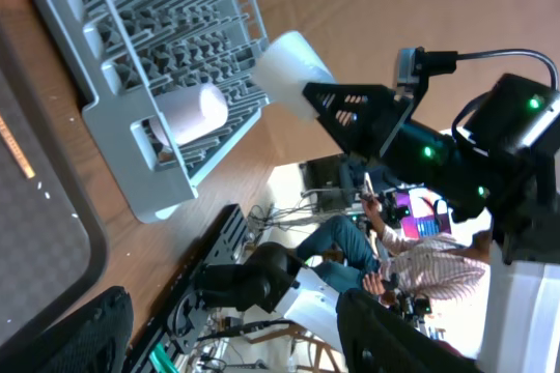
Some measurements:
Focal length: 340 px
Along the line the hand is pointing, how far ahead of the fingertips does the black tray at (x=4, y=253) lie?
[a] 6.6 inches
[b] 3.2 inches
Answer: a
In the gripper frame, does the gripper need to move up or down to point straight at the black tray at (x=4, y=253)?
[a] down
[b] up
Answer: a
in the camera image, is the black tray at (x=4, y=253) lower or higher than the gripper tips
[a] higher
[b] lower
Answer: a
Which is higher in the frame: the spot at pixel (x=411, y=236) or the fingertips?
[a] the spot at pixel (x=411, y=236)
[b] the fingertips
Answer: a
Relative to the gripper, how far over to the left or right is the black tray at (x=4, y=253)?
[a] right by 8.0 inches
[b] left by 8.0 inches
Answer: b
